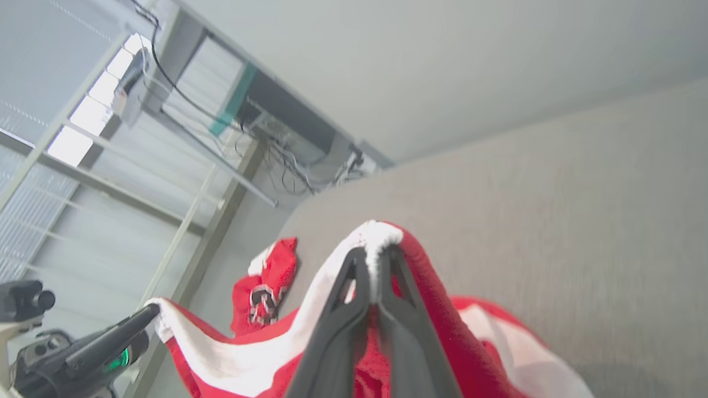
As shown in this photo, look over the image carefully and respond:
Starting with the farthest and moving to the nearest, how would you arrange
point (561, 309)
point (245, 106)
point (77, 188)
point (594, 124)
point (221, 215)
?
point (221, 215) > point (77, 188) > point (245, 106) > point (594, 124) > point (561, 309)

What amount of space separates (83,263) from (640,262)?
196.8 cm

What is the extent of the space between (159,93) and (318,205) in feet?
2.660

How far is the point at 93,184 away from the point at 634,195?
1.957m

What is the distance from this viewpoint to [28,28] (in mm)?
1504

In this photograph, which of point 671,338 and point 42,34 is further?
point 42,34

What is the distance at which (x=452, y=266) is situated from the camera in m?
0.351

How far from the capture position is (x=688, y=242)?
22.2 cm

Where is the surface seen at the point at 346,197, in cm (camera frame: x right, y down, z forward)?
(-1.3, -0.1, 60.2)

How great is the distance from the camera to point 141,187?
175.4cm

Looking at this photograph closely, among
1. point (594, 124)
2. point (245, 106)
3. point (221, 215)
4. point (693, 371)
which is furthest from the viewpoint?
point (221, 215)

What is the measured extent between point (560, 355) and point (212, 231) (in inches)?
74.93

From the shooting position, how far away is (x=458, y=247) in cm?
35.8

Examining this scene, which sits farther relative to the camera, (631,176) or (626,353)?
(631,176)

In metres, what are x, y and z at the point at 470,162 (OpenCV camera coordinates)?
(0.140, -0.044, 0.424)

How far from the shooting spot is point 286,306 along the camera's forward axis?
0.546 m

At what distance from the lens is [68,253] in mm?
1572

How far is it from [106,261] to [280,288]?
1.492 m

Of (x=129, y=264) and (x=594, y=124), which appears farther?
(x=129, y=264)

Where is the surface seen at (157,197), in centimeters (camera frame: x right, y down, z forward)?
(-96.9, -0.5, 179.5)

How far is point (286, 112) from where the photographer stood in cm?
141.6

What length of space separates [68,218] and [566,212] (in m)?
1.924

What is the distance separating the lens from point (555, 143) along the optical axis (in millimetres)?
348
